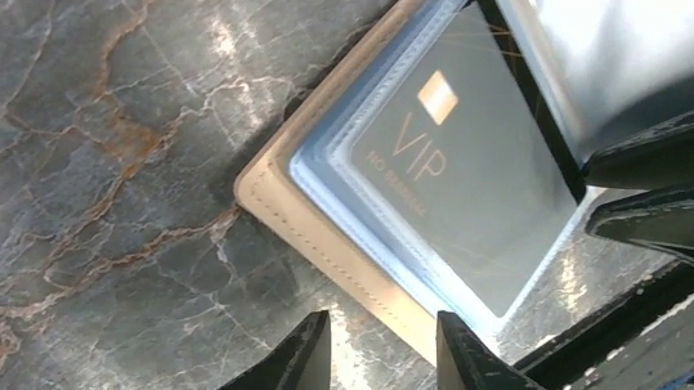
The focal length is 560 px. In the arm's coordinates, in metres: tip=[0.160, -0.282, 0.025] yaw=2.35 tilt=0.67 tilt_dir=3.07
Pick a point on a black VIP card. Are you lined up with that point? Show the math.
Black VIP card: at (459, 147)
Going straight down, the gripper lands at: (360, 304)
Gap right in the image ≈ 0.025 m
Gap up in the image ≈ 0.044 m
Image right, in the arm's axes = (cos(yaw), sin(yaw)) = (cos(2.35), sin(2.35)) = (-0.703, 0.711)
Image up, in the arm's axes = (-sin(yaw), cos(yaw)) = (-0.711, -0.703)
Move = gap right · image right + gap up · image up = 0.025 · (-0.703, 0.711) + 0.044 · (-0.711, -0.703) = (-0.049, -0.013) m
Target = tip + move = (0.160, -0.282) + (-0.049, -0.013) = (0.111, -0.295) m
Length of the move = √((-0.049)² + (-0.013)²) = 0.051 m
Lined up (within 0.02 m)? 0.051 ≥ 0.02, so no
